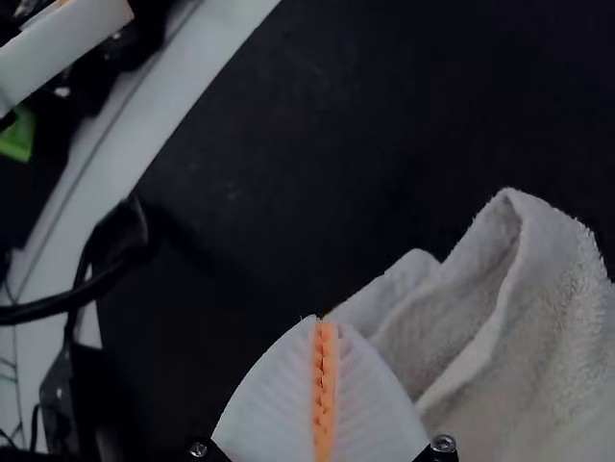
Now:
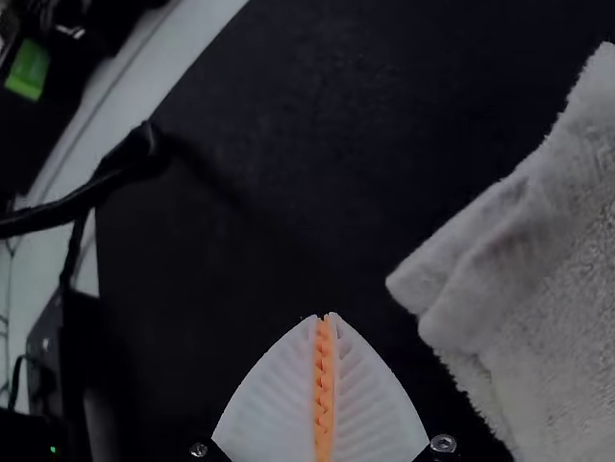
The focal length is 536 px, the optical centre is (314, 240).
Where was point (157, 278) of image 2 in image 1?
[153, 334]
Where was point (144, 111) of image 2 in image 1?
[131, 178]
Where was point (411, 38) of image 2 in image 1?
[349, 128]
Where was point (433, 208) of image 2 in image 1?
[366, 281]
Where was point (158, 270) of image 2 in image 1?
[153, 328]
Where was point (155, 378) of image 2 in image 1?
[158, 419]
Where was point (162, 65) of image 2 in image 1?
[142, 132]
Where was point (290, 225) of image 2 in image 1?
[258, 293]
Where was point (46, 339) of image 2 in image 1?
[59, 388]
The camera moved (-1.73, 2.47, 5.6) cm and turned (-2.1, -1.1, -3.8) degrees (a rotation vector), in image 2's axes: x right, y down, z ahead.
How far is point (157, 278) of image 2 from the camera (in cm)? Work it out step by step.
Same point in image 1: (153, 334)
Lens distortion: too large to triangulate
Depth ≈ 33.5 cm
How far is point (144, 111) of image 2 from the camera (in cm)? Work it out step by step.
Same point in image 1: (131, 178)
Lens distortion: too large to triangulate
Depth ≈ 47.5 cm
